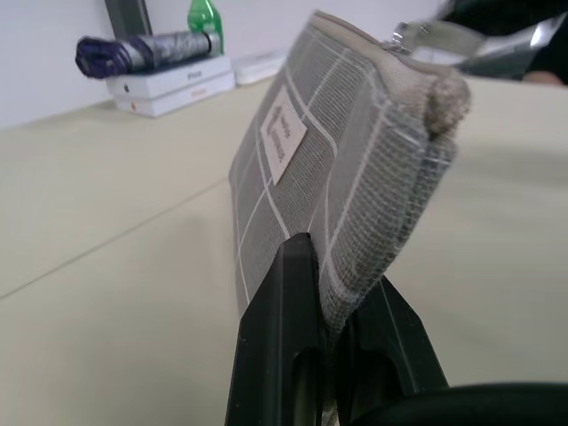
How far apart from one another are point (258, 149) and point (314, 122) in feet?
0.208

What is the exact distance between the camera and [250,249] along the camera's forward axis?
15.8 cm

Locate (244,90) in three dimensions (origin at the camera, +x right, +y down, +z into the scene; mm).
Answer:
(-63, -202, 574)

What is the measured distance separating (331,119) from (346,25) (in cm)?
4.7

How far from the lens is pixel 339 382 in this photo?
6.3 centimetres

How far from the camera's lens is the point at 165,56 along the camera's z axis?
0.508 m

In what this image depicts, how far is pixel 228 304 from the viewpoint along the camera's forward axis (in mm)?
194

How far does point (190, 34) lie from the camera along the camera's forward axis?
0.550 m

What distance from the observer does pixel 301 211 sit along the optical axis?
0.119m

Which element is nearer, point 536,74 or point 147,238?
point 147,238

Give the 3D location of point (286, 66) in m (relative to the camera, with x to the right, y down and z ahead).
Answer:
(0.002, -0.075, 0.178)

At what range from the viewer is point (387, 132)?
0.202 ft

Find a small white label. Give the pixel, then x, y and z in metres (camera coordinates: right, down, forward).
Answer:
(282,131), at (0.000, -0.036, 0.153)

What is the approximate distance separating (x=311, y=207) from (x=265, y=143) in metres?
0.069

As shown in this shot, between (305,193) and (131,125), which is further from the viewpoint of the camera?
(131,125)

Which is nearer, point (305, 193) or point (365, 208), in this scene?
point (365, 208)

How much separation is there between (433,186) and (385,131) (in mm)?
13

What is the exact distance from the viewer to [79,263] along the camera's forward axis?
0.238 m
